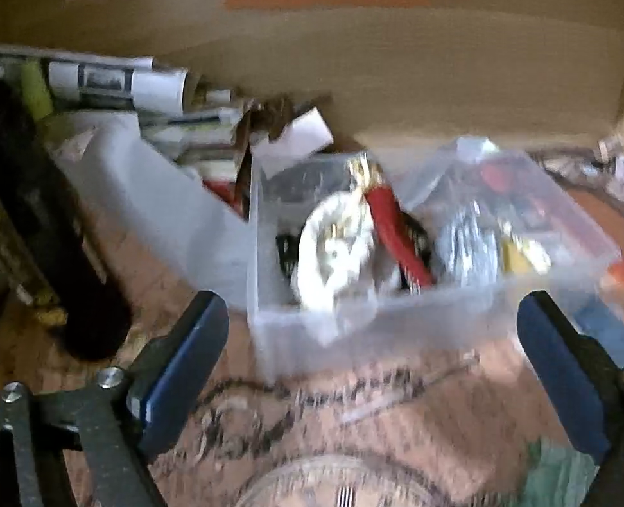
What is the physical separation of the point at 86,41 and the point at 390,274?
377 millimetres

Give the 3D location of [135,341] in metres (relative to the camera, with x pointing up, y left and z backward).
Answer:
(-0.072, 0.138, -0.281)

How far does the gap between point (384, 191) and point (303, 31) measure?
0.731ft

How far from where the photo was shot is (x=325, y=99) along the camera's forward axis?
15.60 inches

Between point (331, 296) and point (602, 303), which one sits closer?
point (331, 296)

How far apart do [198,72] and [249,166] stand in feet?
0.401

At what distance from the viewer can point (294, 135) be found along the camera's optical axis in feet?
1.127

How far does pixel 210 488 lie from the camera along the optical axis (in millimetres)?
197

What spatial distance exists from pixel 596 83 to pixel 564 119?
7.3 centimetres

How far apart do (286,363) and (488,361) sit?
0.452 feet

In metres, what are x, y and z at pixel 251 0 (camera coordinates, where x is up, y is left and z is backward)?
(0.237, 0.067, -0.321)

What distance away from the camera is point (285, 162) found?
13.78 inches

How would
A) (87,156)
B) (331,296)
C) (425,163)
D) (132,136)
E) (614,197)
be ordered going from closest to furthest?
(331,296)
(87,156)
(132,136)
(425,163)
(614,197)

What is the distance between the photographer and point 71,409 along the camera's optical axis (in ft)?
0.222

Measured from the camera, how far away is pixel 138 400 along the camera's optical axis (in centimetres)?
7.4

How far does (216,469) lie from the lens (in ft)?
0.681

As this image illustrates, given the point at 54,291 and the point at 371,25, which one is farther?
the point at 371,25

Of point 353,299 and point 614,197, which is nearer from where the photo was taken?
point 353,299

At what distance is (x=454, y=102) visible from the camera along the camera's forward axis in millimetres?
407

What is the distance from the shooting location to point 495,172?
35.6 cm

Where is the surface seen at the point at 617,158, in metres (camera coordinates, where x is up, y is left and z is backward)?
(0.123, -0.440, -0.435)

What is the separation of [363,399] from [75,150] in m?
0.252

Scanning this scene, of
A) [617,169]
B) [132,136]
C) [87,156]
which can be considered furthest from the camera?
[617,169]
